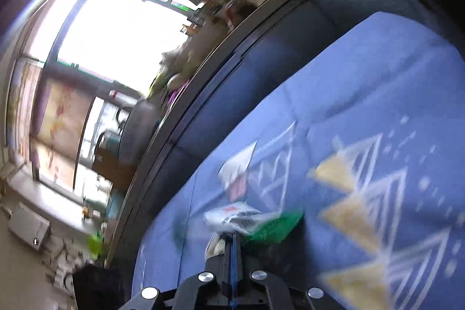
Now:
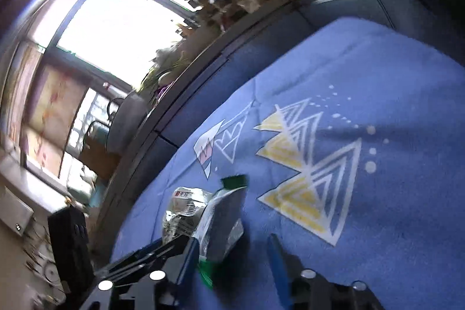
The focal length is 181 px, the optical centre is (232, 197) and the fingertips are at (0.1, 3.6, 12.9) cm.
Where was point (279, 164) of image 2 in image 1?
[348, 242]
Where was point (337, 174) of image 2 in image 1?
[418, 271]
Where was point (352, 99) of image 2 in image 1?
[438, 152]
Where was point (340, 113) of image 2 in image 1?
[429, 178]
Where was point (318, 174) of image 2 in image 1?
[396, 266]
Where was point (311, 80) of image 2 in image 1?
[372, 103]
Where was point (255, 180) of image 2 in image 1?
[314, 249]
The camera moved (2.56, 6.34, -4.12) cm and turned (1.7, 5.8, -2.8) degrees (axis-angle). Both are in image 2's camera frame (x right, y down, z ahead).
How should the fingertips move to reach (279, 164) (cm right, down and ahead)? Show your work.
Match in image 1: (348, 242)
Lens distortion: too large to triangulate
Depth by eye ≈ 15.9 cm
Right of the camera ≈ 4.3 cm
Down from the camera ≈ -3.0 cm
From the fingertips = (right, down, depth) - fingertips = (4.3, -3.0, 15.9) - (0.1, 3.6, 12.9) = (4.2, -6.6, 3.0) cm
Is that point where the fingertips would close? no
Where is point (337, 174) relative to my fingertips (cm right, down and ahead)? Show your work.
Match in image 1: (418, 271)
Lens distortion: too large to triangulate
Depth by eye ≈ 11.2 cm
Right of the camera ≈ 7.5 cm
Down from the camera ≈ -1.6 cm
From the fingertips = (right, down, depth) - fingertips = (7.5, -1.6, 11.2) - (0.1, 3.6, 12.9) = (7.4, -5.2, -1.7) cm
Is that point where the fingertips would close? no
